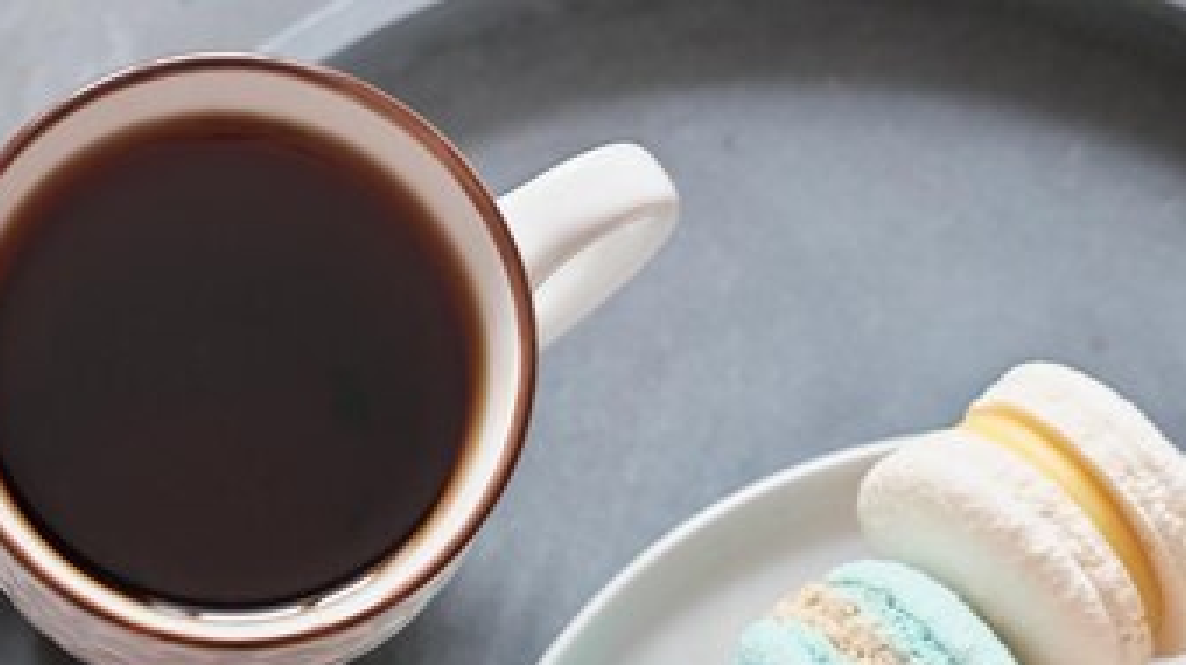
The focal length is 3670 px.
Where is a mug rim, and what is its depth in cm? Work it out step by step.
Pixel: (281, 614)
Edges: (162, 61), (288, 642)
Apparent span = sqrt((288 - 162)**2 + (642 - 61)**2) = 595 px
True span ~ 8.0 cm
Distance from the camera = focal length * true span / apparent span = 3670 * 8.0 / 595 = 49.3 cm
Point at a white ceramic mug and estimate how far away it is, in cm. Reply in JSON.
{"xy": [512, 316], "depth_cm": 49.8}
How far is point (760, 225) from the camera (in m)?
0.563
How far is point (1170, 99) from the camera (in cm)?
56.3
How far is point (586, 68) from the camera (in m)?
0.567
